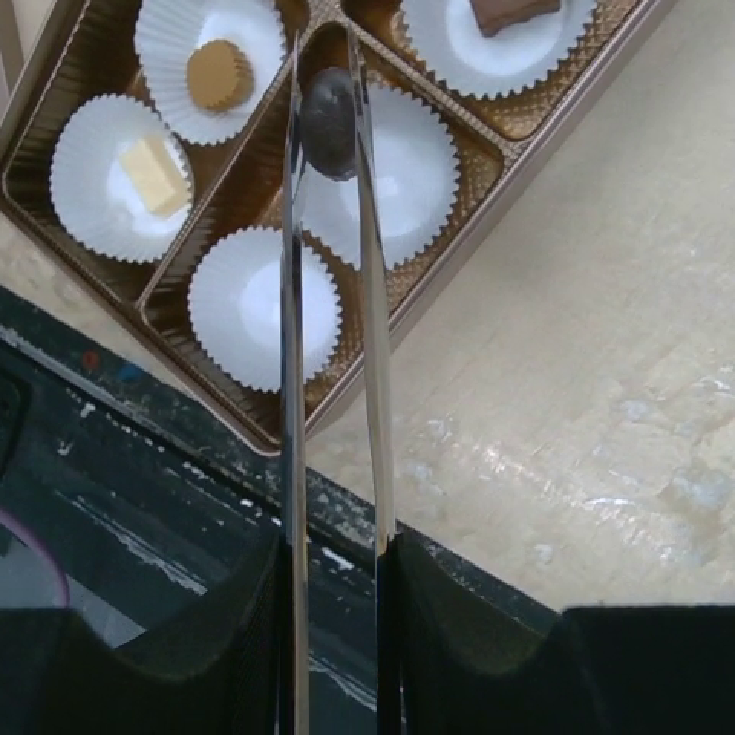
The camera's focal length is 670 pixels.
Q1. Trimming the image upward from its lower edge, which of the white fluted paper cup at (233, 297) or the small tan chocolate at (219, 77) is the first to be trimmed off?
A1. The white fluted paper cup.

Q2. To set a sponge in the opposite half of the image from the white fluted paper cup at (233, 297), should the robot put it in the right or left half?
A2. Right.

Q3. If the small tan chocolate at (219, 77) must end up exactly halfway across the photo, which way does it travel, left or right?
A3. Right.

Q4. If the wrist turned the camera away from the white fluted paper cup at (233, 297), would it be turning right or left?
A4. Right.

Q5. If a crop mistakenly cut the small tan chocolate at (219, 77) out of the photo, which half was removed, right or left?
A5. Left.

